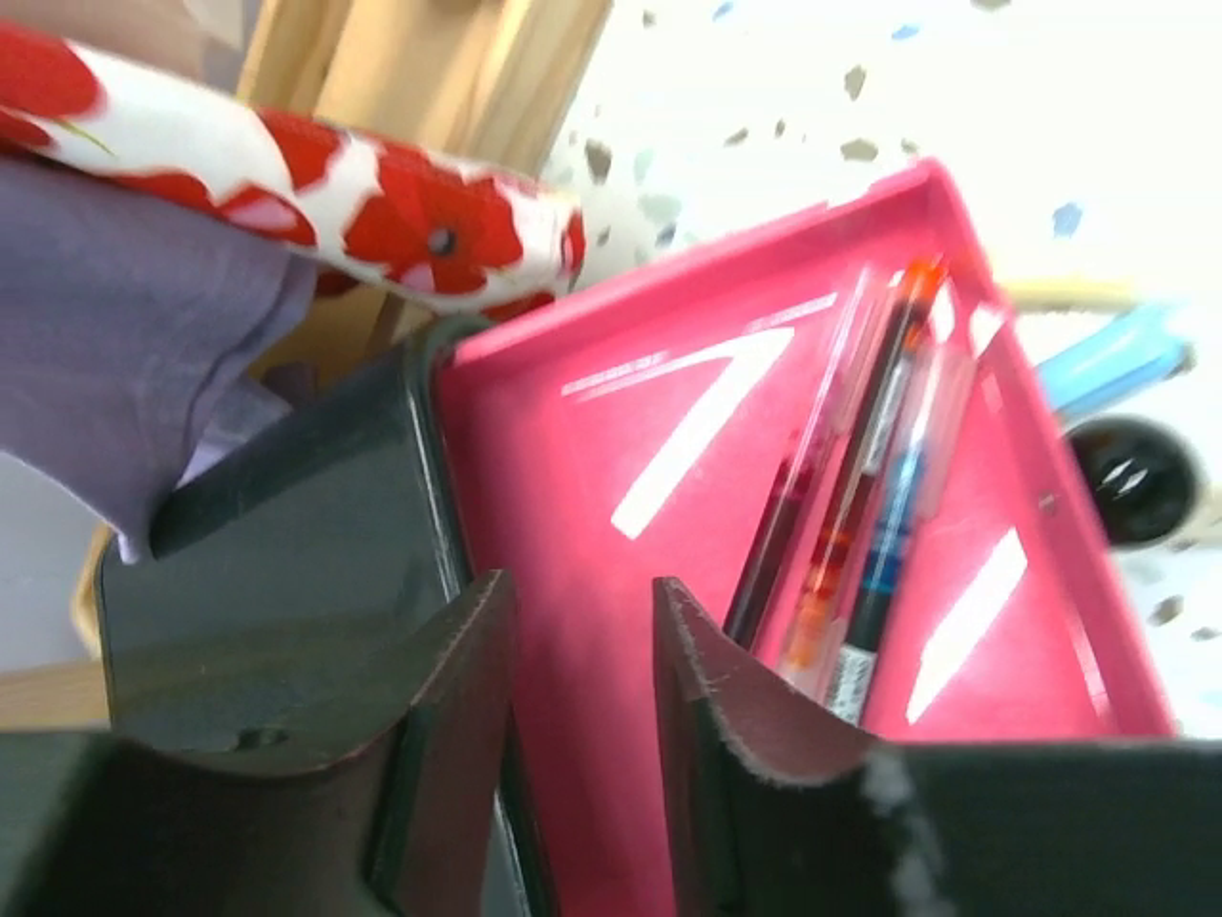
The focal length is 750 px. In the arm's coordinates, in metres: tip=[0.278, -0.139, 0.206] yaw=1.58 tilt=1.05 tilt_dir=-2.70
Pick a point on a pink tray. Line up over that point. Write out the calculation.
Pink tray: at (562, 402)
Where the gripper would land: (737, 567)
Error right in the image ≈ -0.054 m
Error up in the image ≈ 0.049 m
Image right, in the arm's axes = (cos(yaw), sin(yaw)) = (cos(1.58), sin(1.58)) = (-0.009, 1.000)
Image up, in the arm's axes = (-sin(yaw), cos(yaw)) = (-1.000, -0.009)
Move = error right × image right + error up × image up = -0.054 × (-0.009, 1.000) + 0.049 × (-1.000, -0.009) = (-0.049, -0.054) m
Goal = tip + move = (0.278, -0.139) + (-0.049, -0.054) = (0.229, -0.193) m
Distance to move = √((-0.049)² + (-0.054)²) = 0.073 m
Already lined up (within 0.02 m)? 0.073 ≥ 0.02, so no
